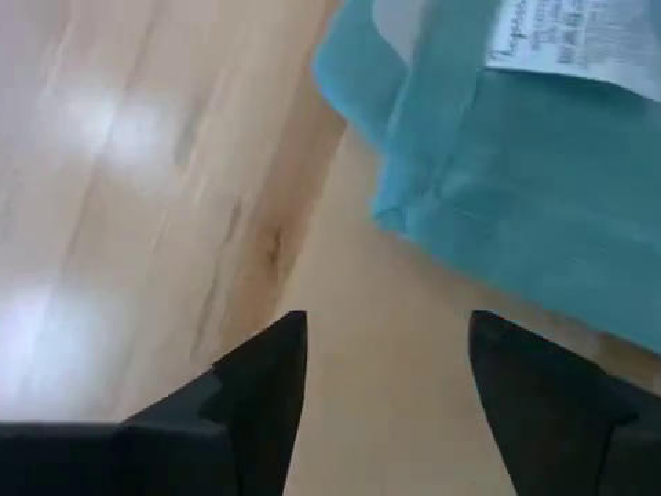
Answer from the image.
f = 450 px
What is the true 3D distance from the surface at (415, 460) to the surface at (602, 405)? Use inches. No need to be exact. about 3 in
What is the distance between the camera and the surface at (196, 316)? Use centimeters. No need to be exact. about 16 cm
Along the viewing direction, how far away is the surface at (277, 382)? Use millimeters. about 77 mm
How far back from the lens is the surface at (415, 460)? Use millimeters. about 130 mm
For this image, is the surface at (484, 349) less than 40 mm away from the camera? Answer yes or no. no
